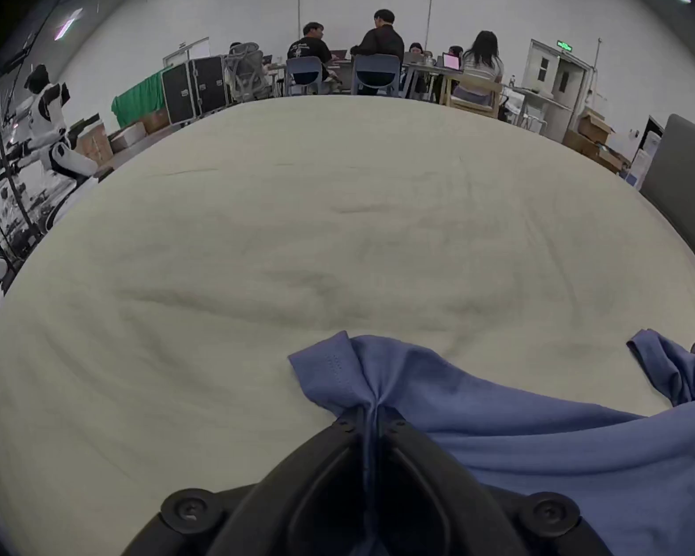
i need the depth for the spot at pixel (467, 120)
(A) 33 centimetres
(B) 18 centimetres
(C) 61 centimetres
(C)

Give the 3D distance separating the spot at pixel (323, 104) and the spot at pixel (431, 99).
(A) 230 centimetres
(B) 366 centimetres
(B)

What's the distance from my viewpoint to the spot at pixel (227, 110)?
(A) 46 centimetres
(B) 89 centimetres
(B)

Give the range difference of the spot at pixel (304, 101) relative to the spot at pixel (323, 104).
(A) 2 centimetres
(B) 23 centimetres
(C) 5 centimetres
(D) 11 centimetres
(D)

